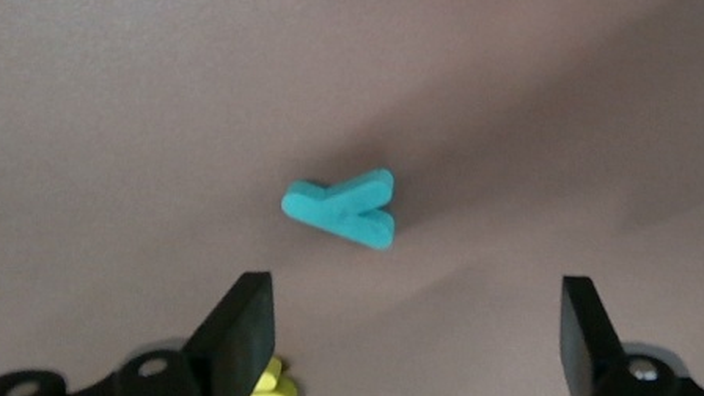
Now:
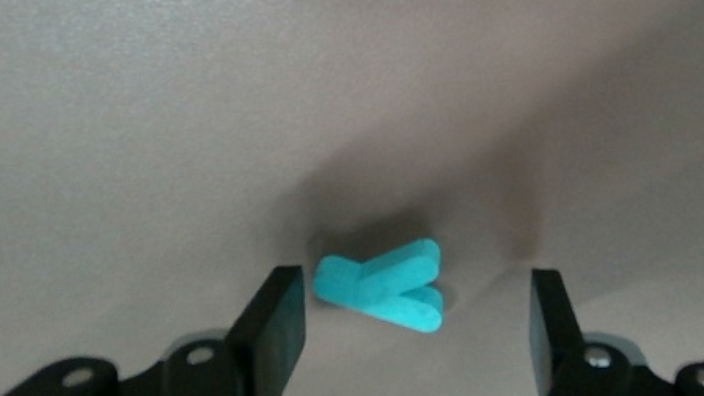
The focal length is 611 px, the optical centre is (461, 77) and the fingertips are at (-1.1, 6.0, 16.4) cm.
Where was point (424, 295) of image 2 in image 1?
[378, 216]
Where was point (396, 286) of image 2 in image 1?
[354, 208]
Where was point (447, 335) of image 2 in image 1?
[397, 252]
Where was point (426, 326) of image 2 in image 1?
[379, 243]
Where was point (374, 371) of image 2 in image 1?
[332, 285]
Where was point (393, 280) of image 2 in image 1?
[352, 202]
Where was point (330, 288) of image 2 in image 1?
[296, 207]
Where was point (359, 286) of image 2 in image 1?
[321, 207]
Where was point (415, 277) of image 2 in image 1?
[371, 200]
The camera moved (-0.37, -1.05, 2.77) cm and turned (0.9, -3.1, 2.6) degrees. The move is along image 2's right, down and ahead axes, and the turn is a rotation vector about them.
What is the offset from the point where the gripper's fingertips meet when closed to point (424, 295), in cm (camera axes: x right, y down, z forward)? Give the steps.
Same point in image 1: (378, 216)
Lens distortion: small
With the camera's turn undone = (378, 216) rotated by (-0.9, 3.1, -2.6) degrees = (418, 228)
Parallax in y = 228 - 295 = -67 px
Pixels from centre = 228 - 77 = 151 px
Depth = (focal length · move down - pixels from centre · move ahead) / parallax = (611 · (-1.05) - 151 · 2.77) / (-67) = (-641.55 - 418.27) / (-67) = -1059.82 / (-67) = 15.8 cm
Right of the camera = (x - centre x) · depth / focal length = (424 - 461) · 15.8 / 611 = -1.0 cm
Down from the camera = (y - centre y) · depth / focal length = (295 - 77) · 15.8 / 611 = 5.6 cm
From the fingertips = (right, down, depth) - fingertips = (-1.0, 5.6, 15.8) - (-1.1, 6.0, 16.4) = (0.1, -0.4, -0.6) cm
Is that point where the fingertips would close? yes
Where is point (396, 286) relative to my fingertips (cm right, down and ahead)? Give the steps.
Same point in image 1: (354, 208)
Lens distortion: small
With the camera's turn undone = (354, 208) rotated by (-0.9, 3.1, -2.6) degrees = (394, 221)
Parallax in y = 221 - 286 = -65 px
Pixels from centre = 221 - 77 = 144 px
Depth = (focal length · move down - pixels from centre · move ahead) / parallax = (611 · (-1.05) - 144 · 2.77) / (-65) = (-641.55 - 398.88) / (-65) = -1040.43 / (-65) = 16.0 cm
Right of the camera = (x - centre x) · depth / focal length = (396 - 461) · 16.0 / 611 = -1.7 cm
Down from the camera = (y - centre y) · depth / focal length = (286 - 77) · 16.0 / 611 = 5.5 cm
From the fingertips = (right, down, depth) - fingertips = (-1.7, 5.5, 16.0) - (-1.1, 6.0, 16.4) = (-0.6, -0.5, -0.4) cm
Is that point where the fingertips would close? yes
